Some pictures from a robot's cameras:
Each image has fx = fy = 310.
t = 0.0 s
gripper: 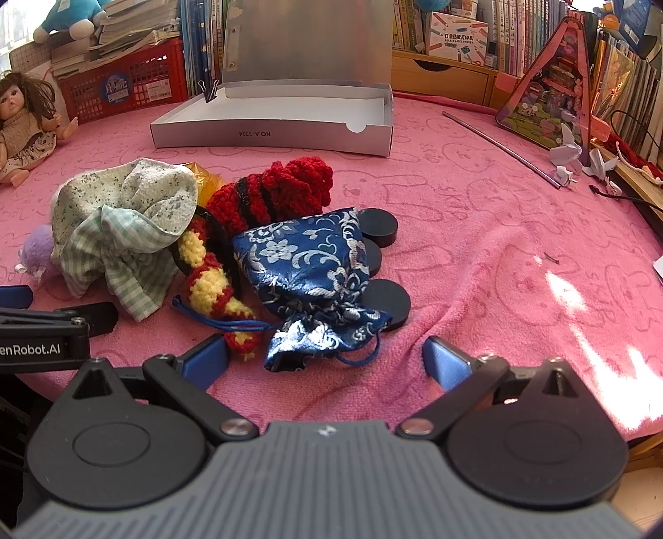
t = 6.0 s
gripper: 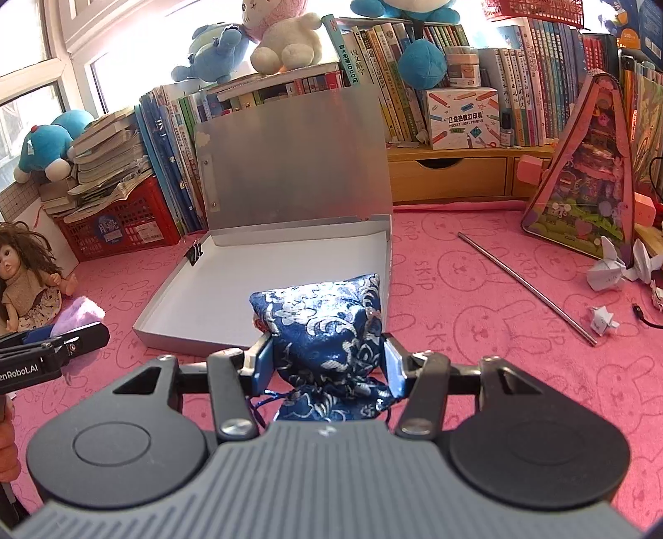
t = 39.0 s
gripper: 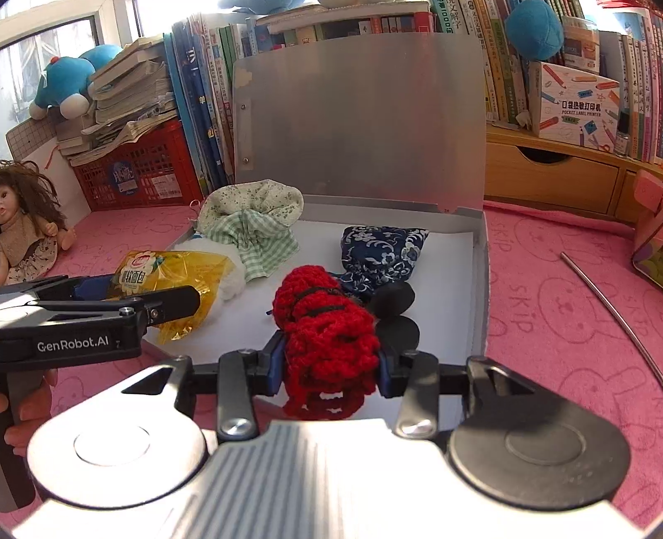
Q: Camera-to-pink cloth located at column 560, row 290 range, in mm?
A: 221
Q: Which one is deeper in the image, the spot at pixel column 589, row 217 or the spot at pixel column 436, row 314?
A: spot at pixel column 589, row 217
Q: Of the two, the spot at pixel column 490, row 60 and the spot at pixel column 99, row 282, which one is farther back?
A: spot at pixel column 490, row 60
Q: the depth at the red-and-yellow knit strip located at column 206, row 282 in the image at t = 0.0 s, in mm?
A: 156
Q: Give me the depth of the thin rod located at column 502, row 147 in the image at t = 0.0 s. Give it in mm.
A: 360
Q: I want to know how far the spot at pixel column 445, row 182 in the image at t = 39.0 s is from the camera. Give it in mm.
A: 316
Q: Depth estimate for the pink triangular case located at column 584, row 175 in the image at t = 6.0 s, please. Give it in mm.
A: 277
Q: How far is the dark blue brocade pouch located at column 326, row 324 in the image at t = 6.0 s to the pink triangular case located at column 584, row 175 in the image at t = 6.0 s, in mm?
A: 382
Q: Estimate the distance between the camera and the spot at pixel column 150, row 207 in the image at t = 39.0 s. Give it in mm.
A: 491
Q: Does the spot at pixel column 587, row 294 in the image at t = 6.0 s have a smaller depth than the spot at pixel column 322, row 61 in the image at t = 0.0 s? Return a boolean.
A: true
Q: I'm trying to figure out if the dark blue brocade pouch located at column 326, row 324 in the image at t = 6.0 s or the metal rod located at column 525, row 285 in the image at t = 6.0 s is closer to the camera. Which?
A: dark blue brocade pouch
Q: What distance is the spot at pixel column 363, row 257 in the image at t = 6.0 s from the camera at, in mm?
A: 395
